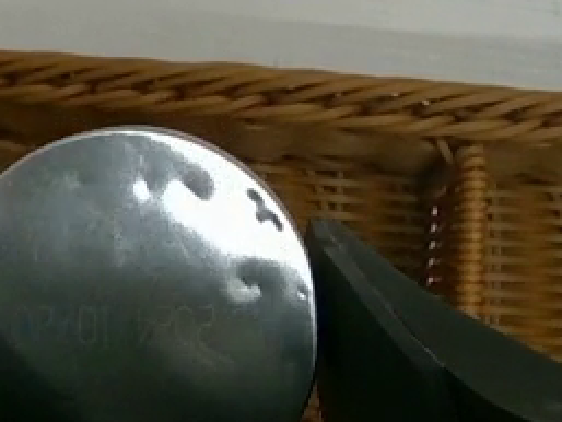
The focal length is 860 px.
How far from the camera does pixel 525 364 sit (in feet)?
0.299

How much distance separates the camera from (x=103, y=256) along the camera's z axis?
0.120m

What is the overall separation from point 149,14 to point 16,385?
0.227 metres

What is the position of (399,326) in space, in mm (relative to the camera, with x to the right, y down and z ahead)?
(13, 13, 100)

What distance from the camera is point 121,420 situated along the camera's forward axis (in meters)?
0.119

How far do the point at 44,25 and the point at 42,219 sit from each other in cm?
21.9

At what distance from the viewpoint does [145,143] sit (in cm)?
12.4

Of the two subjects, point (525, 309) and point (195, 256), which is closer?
point (195, 256)

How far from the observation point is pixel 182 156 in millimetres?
124

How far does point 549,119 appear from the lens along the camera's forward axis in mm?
258

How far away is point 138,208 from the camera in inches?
4.77

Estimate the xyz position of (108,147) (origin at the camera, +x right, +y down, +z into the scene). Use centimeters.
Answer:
(-2.5, -0.9, 12.3)

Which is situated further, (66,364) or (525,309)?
(525,309)

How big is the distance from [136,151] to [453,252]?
153 millimetres

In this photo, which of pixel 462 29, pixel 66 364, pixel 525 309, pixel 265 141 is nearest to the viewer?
pixel 66 364

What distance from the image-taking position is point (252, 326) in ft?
0.395

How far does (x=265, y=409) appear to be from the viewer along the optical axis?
120mm

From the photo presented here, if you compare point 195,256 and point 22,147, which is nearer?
point 195,256

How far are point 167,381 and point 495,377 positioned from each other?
5.0 cm

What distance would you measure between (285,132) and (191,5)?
0.272 ft

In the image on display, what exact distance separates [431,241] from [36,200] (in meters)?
0.191

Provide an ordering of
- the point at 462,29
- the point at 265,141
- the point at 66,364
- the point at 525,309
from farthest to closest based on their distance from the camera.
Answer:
the point at 462,29
the point at 525,309
the point at 265,141
the point at 66,364

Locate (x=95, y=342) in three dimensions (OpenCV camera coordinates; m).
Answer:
(-0.026, 0.018, 0.119)
